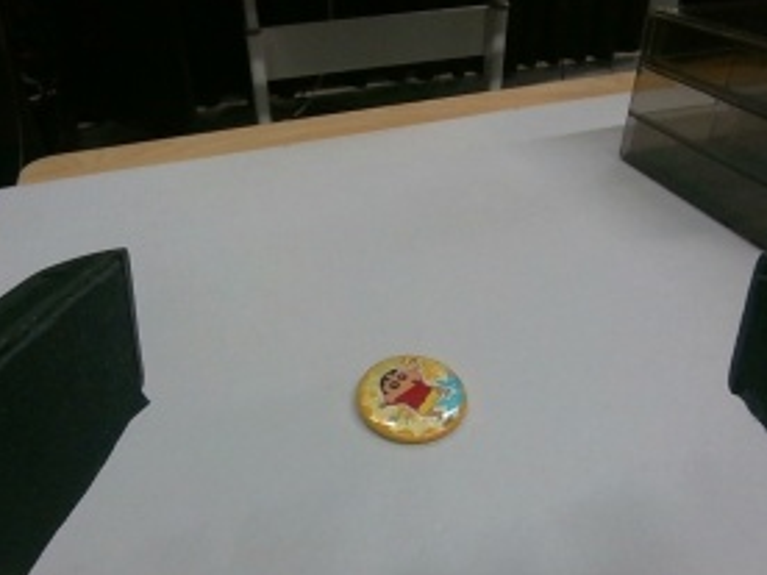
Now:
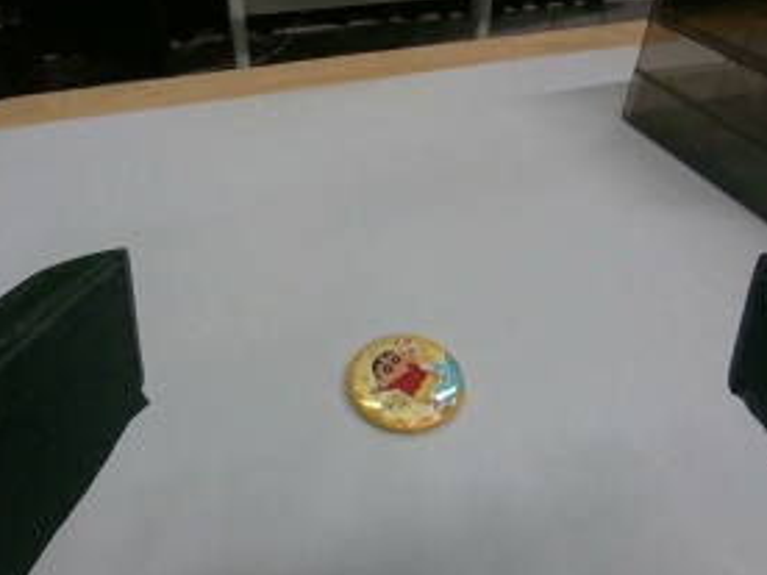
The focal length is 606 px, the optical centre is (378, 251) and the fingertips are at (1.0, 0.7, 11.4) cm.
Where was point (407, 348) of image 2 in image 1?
[412, 367]
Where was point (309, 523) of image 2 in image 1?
[318, 524]
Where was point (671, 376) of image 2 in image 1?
[667, 389]
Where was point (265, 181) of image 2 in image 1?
[282, 222]
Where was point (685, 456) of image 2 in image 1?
[683, 462]
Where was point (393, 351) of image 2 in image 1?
[399, 369]
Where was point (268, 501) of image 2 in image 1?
[279, 504]
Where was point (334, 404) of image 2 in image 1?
[343, 417]
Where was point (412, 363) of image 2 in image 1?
[417, 379]
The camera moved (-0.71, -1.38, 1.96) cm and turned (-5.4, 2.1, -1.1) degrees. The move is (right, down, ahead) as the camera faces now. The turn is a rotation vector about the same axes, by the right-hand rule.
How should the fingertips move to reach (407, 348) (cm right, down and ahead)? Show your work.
Same point in image 1: (412, 367)
Lens distortion: small
Corrected for the turn = (412, 367) rotated by (5.4, -2.1, 1.1) degrees = (388, 309)
Shift in y = 309 − 348 = -39 px
Pixels from centre = 309 − 251 = 58 px
Depth = (focal length × move down − pixels from centre × move ahead) / shift = (606 × (-1.38) − 58 × 1.96) / (-39) = (-836.28 − 113.68) / (-39) = -949.96 / (-39) = 24.4 cm
Right of the camera = (x − centre x) × depth / focal length = (407 − 378) × 24.4 / 606 = 1.2 cm
Down from the camera = (y − centre y) × depth / focal length = (348 − 251) × 24.4 / 606 = 3.9 cm
Offset = (right, down, depth) − fingertips = (1.2, 3.9, 24.4) − (1.0, 0.7, 11.4) = (0.2, 3.2, 13.0) cm
Is that point where the fingertips would close? no
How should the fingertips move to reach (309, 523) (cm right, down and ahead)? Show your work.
Same point in image 1: (318, 524)
Lens distortion: small
Corrected for the turn = (318, 524) rotated by (5.4, -2.1, 1.1) degrees = (294, 458)
Shift in y = 458 − 523 = -65 px
Pixels from centre = 458 − 251 = 207 px
Depth = (focal length × move down − pixels from centre × move ahead) / shift = (606 × (-1.38) − 207 × 1.96) / (-65) = (-836.28 − 405.72) / (-65) = -1242 / (-65) = 19.1 cm
Right of the camera = (x − centre x) × depth / focal length = (309 − 378) × 19.1 / 606 = -2.2 cm
Down from the camera = (y − centre y) × depth / focal length = (523 − 251) × 19.1 / 606 = 8.6 cm
Offset = (right, down, depth) − fingertips = (-2.2, 8.6, 19.1) − (1.0, 0.7, 11.4) = (-3.2, 7.9, 7.7) cm
Is that point where the fingertips would close? no
